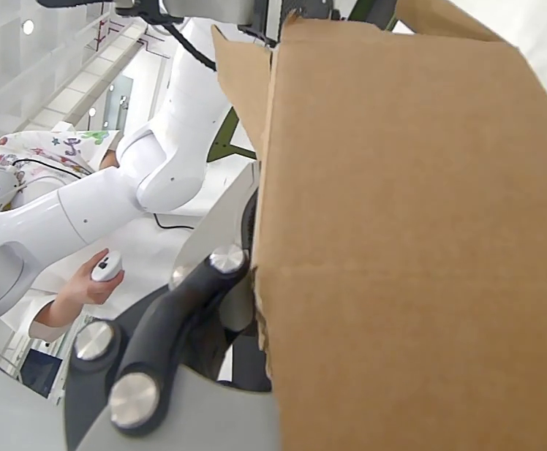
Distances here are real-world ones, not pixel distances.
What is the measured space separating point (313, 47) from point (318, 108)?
0.03m

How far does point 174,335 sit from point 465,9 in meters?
0.43

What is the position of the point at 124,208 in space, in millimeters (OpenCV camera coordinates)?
(-214, -25, 500)

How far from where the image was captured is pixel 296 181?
78 millimetres

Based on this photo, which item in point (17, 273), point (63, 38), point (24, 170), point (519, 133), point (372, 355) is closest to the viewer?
point (372, 355)

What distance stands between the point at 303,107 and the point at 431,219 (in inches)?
1.73

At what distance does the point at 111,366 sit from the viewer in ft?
0.23

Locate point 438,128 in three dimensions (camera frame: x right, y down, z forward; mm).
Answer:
(44, -26, 88)

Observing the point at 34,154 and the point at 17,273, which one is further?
the point at 34,154

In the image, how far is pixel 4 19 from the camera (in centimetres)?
441.3

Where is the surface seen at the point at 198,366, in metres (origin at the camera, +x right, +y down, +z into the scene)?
(-0.016, 0.029, 0.077)

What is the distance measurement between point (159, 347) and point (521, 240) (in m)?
0.08

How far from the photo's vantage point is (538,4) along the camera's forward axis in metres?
0.25

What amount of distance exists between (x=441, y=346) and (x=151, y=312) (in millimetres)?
57

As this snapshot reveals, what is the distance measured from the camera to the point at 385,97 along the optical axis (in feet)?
0.31

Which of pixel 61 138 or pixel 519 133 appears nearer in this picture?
pixel 519 133

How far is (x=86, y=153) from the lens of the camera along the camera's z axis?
82.4cm

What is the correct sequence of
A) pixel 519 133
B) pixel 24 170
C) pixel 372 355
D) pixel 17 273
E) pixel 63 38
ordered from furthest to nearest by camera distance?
pixel 63 38, pixel 24 170, pixel 17 273, pixel 519 133, pixel 372 355

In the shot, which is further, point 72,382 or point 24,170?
point 24,170

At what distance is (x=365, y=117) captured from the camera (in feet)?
0.29

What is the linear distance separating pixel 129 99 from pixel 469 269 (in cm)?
694.6

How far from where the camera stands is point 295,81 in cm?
9.6

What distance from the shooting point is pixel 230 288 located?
83mm
